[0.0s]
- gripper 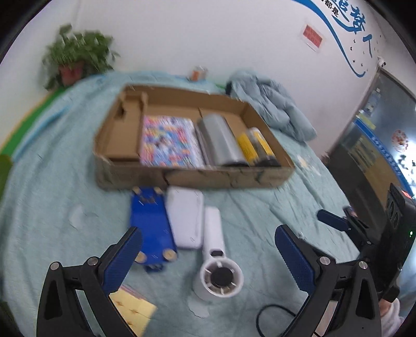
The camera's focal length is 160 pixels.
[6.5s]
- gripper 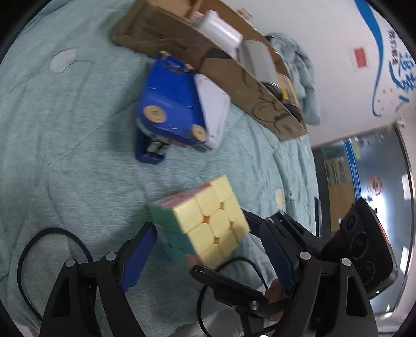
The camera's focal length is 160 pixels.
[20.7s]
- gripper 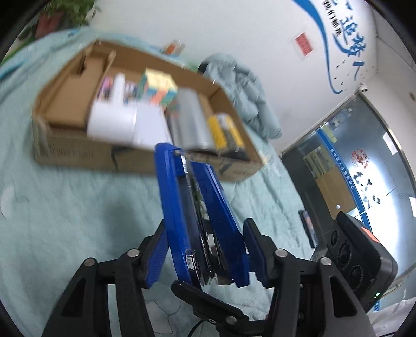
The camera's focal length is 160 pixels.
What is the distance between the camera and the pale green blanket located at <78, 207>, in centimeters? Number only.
15.3
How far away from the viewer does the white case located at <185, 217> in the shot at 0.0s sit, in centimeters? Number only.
26.2
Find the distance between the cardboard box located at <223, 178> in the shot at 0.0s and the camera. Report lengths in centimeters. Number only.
31.3
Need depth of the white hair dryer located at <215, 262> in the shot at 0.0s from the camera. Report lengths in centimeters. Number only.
20.0
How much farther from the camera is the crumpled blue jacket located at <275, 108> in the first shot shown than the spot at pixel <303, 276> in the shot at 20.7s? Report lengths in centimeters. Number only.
57.1
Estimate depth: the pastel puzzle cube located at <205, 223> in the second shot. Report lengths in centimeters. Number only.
11.3
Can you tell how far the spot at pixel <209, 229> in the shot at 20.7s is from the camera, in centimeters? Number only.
12.3
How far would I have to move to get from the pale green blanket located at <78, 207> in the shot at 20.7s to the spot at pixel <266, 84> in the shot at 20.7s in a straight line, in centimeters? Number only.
150.6
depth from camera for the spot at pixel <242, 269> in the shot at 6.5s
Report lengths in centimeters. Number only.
20.2
